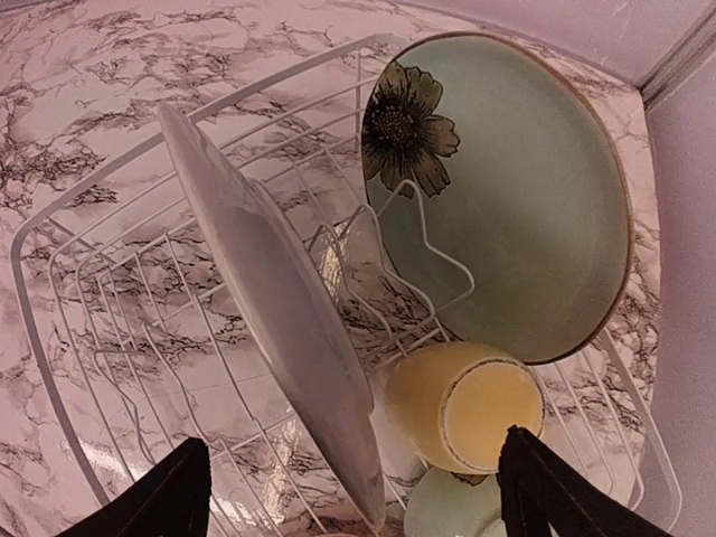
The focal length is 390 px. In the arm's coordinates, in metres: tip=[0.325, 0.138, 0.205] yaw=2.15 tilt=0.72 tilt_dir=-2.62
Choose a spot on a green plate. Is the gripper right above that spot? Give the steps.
Green plate: pixel (510, 159)
Where the gripper would land: (352, 460)
Gap right in the picture ≈ 0.085 m
Gap up in the picture ≈ 0.123 m
Picture right, in the arm's axes = (cos(yaw), sin(yaw)) = (cos(2.15), sin(2.15)) = (-0.547, 0.837)
Picture up, in the arm's axes = (-sin(yaw), cos(yaw)) = (-0.837, -0.547)
Move = gap right × picture right + gap up × picture up = 0.085 × (-0.547, 0.837) + 0.123 × (-0.837, -0.547) = (-0.149, 0.004) m
New position = tip + move = (0.325, 0.138) + (-0.149, 0.004) = (0.176, 0.142) m
Distance to move = √((-0.149)² + 0.004²) = 0.149 m
Lined up (within 0.02 m)? 0.149 ≥ 0.02, so no
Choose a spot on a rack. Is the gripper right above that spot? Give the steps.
Rack: pixel (152, 344)
Where the gripper would land: (352, 460)
Gap right in the picture ≈ -0.154 m
Gap up in the picture ≈ 0.040 m
Picture right, in the arm's axes = (cos(yaw), sin(yaw)) = (cos(2.15), sin(2.15)) = (-0.547, 0.837)
Picture up, in the arm's axes = (-sin(yaw), cos(yaw)) = (-0.837, -0.547)
Move = gap right × picture right + gap up × picture up = -0.154 × (-0.547, 0.837) + 0.040 × (-0.837, -0.547) = (0.051, -0.151) m
New position = tip + move = (0.325, 0.138) + (0.051, -0.151) = (0.376, -0.013) m
Distance to move = √(0.051² + (-0.151)²) = 0.159 m
Lined up (within 0.02 m)? 0.159 ≥ 0.02, so no
